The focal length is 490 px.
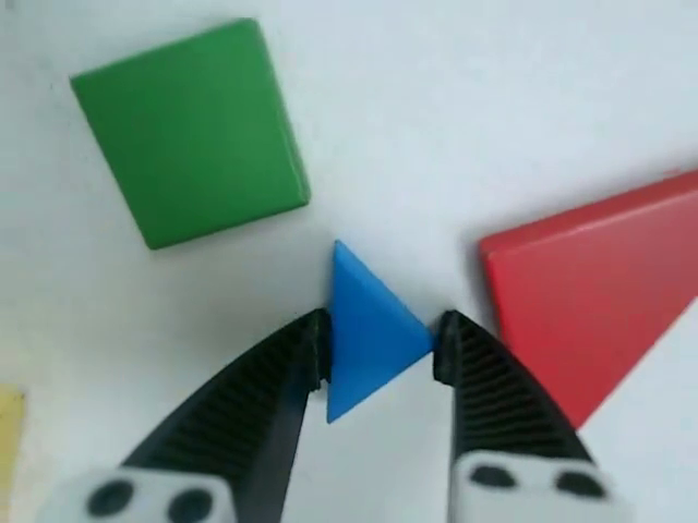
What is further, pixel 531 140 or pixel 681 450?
pixel 681 450

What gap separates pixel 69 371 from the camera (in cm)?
12.0

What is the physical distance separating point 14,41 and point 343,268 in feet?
0.245

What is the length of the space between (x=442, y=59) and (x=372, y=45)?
0.042 feet

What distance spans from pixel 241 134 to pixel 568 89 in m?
0.061

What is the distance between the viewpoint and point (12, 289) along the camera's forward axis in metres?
0.110

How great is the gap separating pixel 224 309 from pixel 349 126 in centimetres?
5.1

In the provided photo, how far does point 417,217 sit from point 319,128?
27 mm

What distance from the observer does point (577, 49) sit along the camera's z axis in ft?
0.293

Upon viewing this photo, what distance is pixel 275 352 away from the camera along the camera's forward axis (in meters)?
0.106

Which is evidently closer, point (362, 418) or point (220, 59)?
point (220, 59)

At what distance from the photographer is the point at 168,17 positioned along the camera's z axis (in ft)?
0.290

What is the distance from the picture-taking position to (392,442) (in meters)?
0.127

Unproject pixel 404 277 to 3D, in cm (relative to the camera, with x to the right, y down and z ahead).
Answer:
(0.9, 0.3, 10.8)

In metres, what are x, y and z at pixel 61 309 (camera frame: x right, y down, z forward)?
(-0.069, 0.011, 0.113)

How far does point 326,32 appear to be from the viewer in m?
0.089

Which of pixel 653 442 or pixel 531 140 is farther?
pixel 653 442

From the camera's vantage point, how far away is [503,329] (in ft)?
0.366

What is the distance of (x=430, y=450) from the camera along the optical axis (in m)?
0.127

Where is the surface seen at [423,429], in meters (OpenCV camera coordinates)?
(0.016, 0.043, 0.125)

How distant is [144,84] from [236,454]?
0.068 meters
